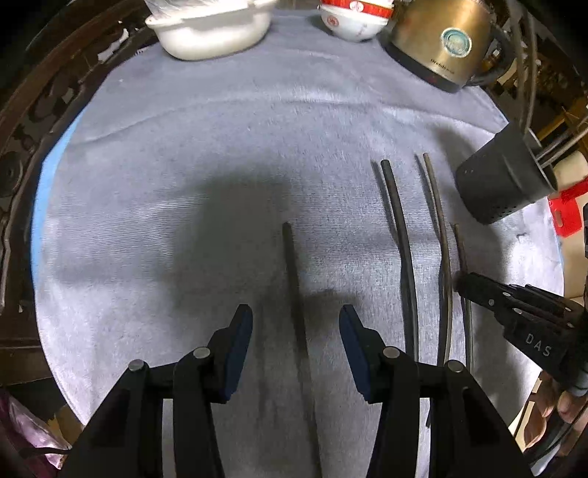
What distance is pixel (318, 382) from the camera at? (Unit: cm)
Around 12.9 centimeters.
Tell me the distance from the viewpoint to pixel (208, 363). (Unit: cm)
Its depth is about 7.1 centimeters.
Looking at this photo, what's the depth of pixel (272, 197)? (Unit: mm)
Estimated at 155 millimeters.
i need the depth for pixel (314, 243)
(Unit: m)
0.150 meters from the camera.
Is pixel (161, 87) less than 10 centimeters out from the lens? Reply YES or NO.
NO
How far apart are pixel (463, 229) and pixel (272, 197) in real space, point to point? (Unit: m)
Close to 0.176 meters.
